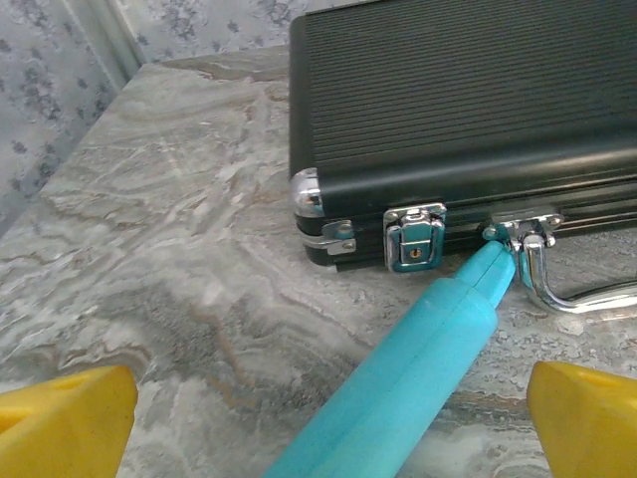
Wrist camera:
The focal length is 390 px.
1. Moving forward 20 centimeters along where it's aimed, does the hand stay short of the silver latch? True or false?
false
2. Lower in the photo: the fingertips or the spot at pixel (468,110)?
the fingertips
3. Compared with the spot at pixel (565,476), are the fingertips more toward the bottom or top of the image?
top
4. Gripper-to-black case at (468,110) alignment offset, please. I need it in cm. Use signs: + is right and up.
[6.5, 4.8]
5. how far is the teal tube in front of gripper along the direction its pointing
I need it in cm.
3.8
